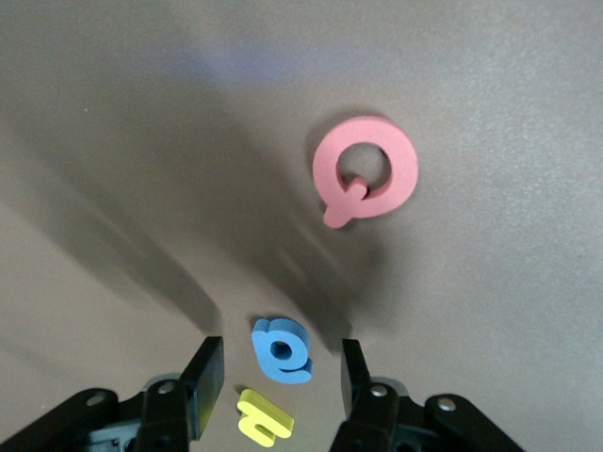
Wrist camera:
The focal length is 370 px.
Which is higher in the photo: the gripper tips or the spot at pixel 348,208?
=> the spot at pixel 348,208
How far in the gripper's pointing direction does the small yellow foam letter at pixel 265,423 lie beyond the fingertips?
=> about 0.7 in
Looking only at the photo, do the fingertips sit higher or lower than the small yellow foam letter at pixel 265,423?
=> higher
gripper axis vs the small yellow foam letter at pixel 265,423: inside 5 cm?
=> yep
